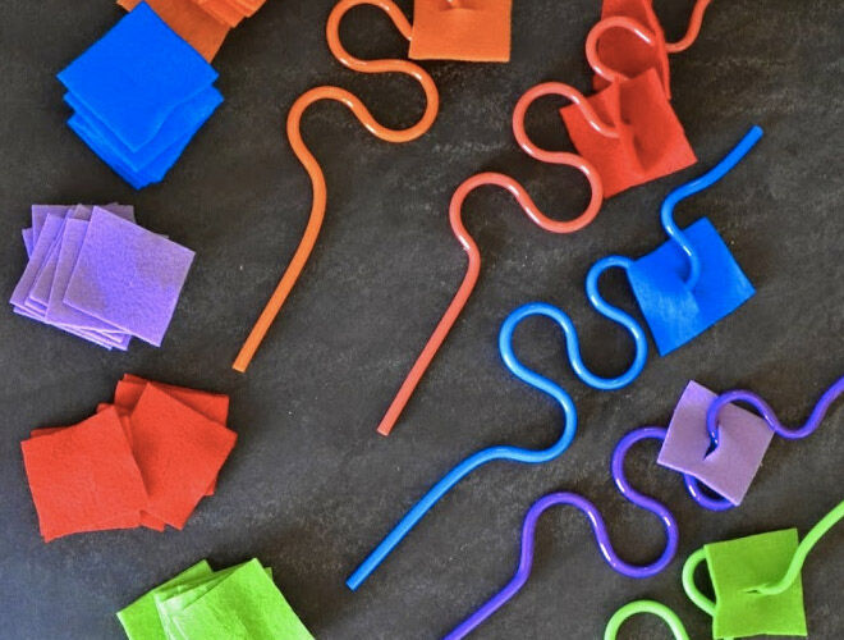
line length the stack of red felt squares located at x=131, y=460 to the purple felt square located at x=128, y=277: 3.2 inches
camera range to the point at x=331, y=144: 27.4 inches
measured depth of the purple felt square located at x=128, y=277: 26.6 inches
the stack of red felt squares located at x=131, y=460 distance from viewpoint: 26.4 inches
